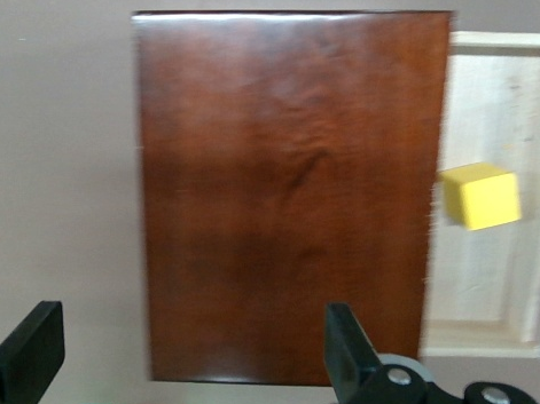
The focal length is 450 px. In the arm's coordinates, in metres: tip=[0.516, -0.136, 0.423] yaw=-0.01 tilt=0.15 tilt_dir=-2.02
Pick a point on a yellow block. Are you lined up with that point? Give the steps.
Yellow block: pixel (479, 190)
Spot straight below the gripper: (226, 164)
Gap right in the image ≈ 0.236 m
Gap up in the image ≈ -0.038 m
Image right, in the arm's axes = (cos(yaw), sin(yaw)) = (cos(-0.01), sin(-0.01)) = (1.000, -0.010)
Image up, in the arm's axes = (-sin(yaw), cos(yaw)) = (0.010, 1.000)
Move = gap right · image right + gap up · image up = 0.236 · (1.000, -0.010) + (-0.038) · (0.010, 1.000) = (0.236, -0.040) m
Target = tip + move = (0.516, -0.136) + (0.236, -0.040) = (0.752, -0.176) m
Length of the move = √(0.236² + (-0.040)²) = 0.239 m
Lined up (within 0.02 m)? 0.239 ≥ 0.02, so no
